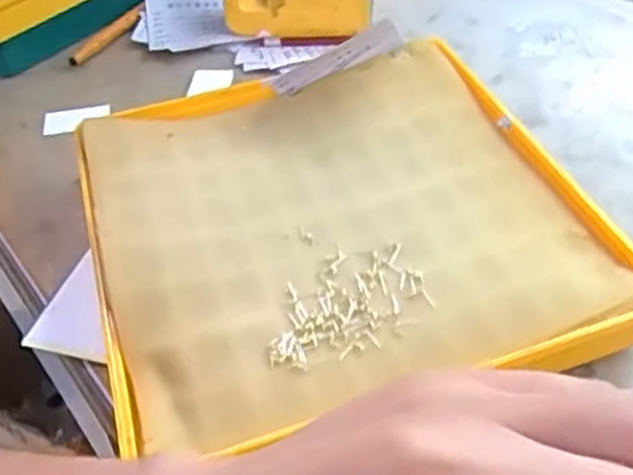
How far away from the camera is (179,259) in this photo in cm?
39.2

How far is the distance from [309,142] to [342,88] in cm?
5.7

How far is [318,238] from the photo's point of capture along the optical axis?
1.362 ft

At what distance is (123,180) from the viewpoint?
44.0 cm

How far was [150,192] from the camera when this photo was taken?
43.5 centimetres

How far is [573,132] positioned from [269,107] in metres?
0.23

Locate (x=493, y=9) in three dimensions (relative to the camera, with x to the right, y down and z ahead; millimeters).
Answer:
(168, -217, 674)

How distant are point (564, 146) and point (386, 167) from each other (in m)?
0.15

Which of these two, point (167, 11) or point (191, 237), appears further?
point (167, 11)

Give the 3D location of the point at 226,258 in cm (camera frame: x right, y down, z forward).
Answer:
(-4.9, 1.1, 40.0)

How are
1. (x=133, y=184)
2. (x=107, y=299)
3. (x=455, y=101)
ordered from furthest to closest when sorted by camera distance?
(x=455, y=101) > (x=133, y=184) > (x=107, y=299)

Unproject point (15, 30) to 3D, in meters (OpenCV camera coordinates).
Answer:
(-0.253, -0.175, 0.598)

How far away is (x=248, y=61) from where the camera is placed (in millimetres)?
619

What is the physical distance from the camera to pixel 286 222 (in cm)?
42.5

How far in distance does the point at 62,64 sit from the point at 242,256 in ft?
1.06

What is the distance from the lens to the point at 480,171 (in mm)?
449

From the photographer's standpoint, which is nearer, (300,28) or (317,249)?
(317,249)

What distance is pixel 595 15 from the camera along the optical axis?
653 mm

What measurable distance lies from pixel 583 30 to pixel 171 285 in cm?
46.0

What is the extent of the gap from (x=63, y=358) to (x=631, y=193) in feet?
1.22

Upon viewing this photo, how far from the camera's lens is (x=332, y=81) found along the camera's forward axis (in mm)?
516

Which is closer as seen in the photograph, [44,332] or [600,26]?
[44,332]

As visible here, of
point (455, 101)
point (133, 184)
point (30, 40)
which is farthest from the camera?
point (30, 40)
